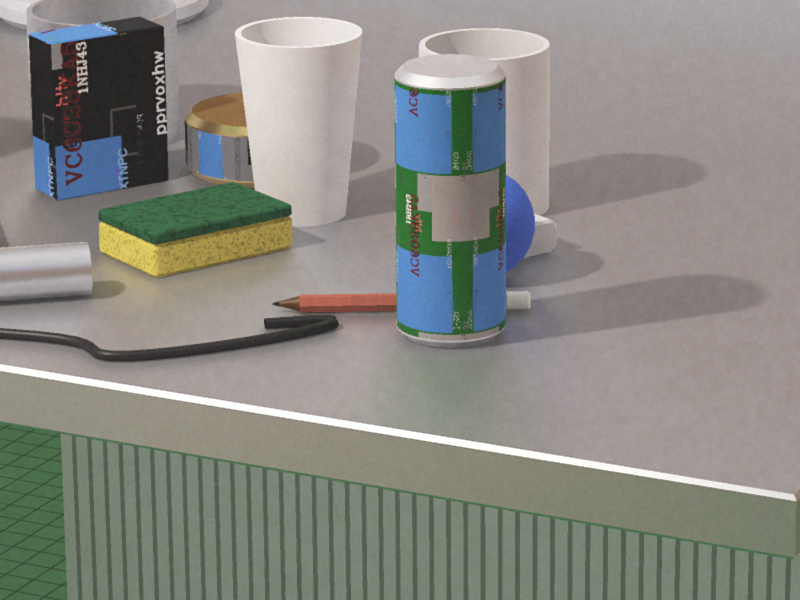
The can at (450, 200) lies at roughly 1.7 m from the camera.
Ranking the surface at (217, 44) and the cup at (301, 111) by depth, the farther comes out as the surface at (217, 44).
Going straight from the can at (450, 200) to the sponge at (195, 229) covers 0.2 m.
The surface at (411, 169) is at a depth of 1.7 m.
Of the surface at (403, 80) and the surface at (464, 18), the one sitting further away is the surface at (464, 18).
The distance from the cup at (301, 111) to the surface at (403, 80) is 0.2 m.
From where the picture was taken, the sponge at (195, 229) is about 1.8 m away.
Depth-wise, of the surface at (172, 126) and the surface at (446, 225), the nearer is the surface at (446, 225).
